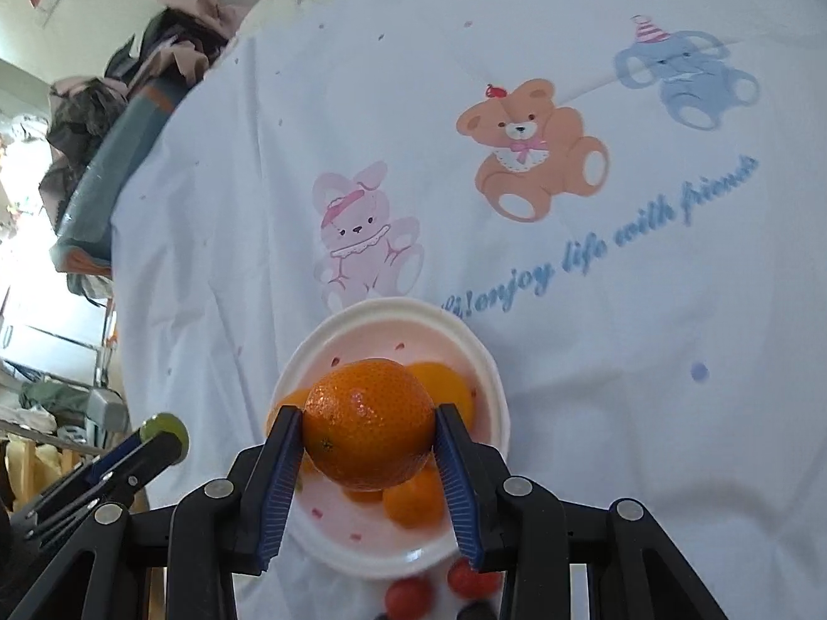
Looking through the camera, how would the small orange at pixel [368, 416] have to move, left/right, up/down and forward/back, to end up at the white bowl at pixel [353, 538]? -> left: 0.011 m; down: 0.132 m; forward: 0.141 m
Do you think the small orange at pixel [368, 416] is narrow enough for the gripper fingers if they open to 0.09 m? Return a boolean. -> true
